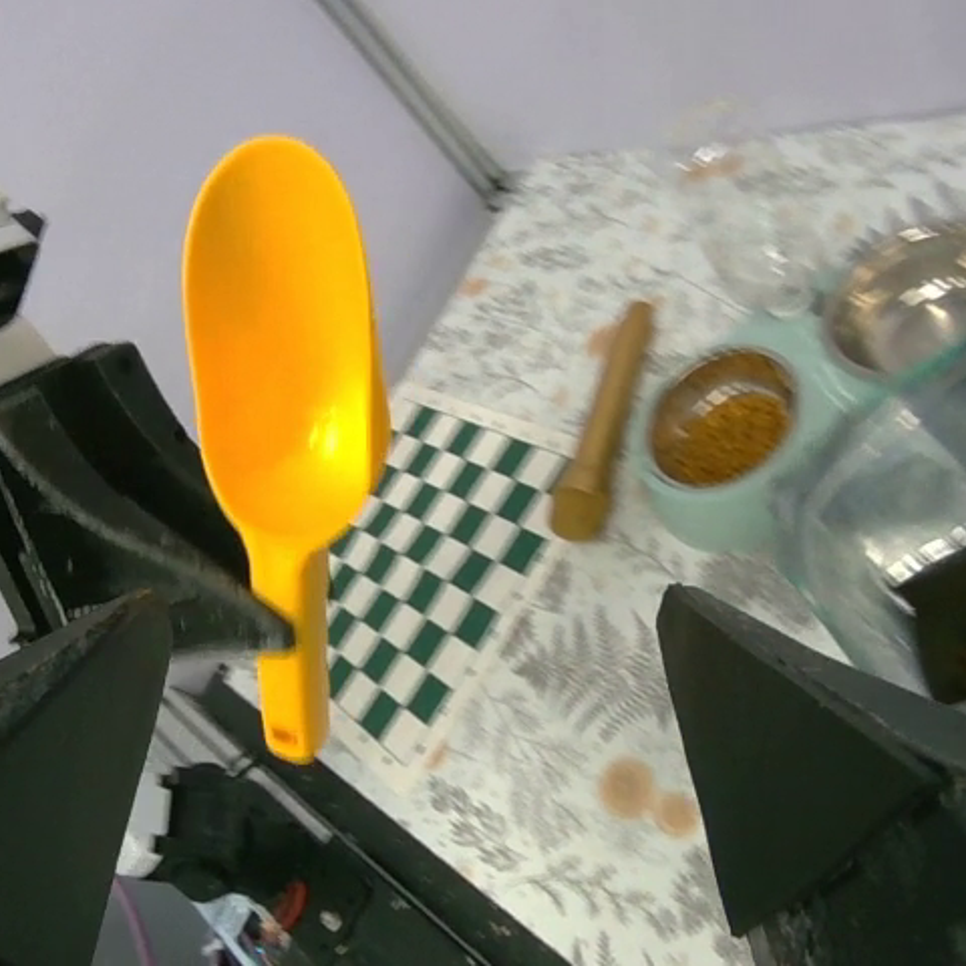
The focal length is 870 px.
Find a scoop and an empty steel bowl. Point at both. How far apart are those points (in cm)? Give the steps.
Scoop: pixel (286, 403), depth ≈ 26.7 cm
Empty steel bowl: pixel (936, 282), depth ≈ 58.8 cm
Offset across the image ≈ 41.0 cm
Depth offset = 58.8 − 26.7 = 32.1 cm
Straight-line distance = √(offset across the image² + depth offset²) = √(41.0² + 32.1²) = 52.1 cm
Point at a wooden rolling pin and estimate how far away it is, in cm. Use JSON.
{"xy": [604, 423], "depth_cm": 72.2}
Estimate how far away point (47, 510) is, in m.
0.282
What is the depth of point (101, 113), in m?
0.811
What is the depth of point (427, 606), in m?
0.789
